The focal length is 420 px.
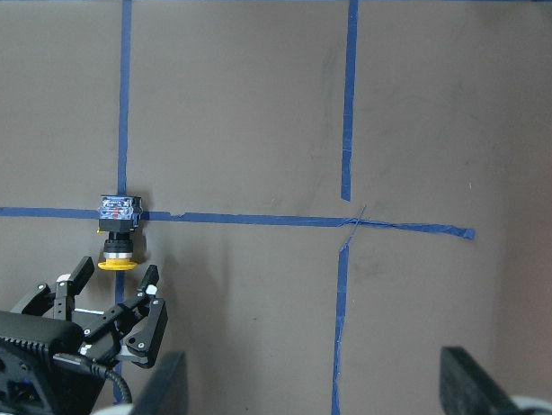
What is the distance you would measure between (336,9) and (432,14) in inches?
3.89

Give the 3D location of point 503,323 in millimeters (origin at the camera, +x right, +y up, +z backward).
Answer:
(238, -121, -434)

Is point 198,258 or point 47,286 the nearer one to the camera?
point 47,286

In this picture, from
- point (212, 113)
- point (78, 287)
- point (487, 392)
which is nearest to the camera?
point (487, 392)

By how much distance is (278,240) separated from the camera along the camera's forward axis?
17.59 inches

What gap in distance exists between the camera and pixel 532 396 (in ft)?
1.423

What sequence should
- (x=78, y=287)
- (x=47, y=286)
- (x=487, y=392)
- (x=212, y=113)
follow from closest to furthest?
1. (x=487, y=392)
2. (x=47, y=286)
3. (x=78, y=287)
4. (x=212, y=113)

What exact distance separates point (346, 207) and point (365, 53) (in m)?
0.161

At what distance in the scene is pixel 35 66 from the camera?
0.458 m

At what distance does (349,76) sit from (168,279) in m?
0.291

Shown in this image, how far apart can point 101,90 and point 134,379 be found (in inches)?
12.56

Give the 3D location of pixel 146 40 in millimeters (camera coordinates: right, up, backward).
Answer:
(-139, 180, -449)

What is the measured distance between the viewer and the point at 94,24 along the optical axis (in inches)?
17.80

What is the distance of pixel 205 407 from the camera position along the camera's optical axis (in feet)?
1.501

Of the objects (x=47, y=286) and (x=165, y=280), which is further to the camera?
(x=165, y=280)

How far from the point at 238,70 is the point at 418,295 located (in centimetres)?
30.4

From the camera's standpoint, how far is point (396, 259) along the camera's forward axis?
439 mm

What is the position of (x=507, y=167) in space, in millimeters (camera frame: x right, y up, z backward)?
(239, 41, -428)

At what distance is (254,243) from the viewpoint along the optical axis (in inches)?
17.66

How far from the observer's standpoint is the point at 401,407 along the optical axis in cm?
44.3

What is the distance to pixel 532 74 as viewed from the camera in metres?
0.423

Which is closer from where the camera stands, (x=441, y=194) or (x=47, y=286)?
(x=47, y=286)

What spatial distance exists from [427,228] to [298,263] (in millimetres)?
141
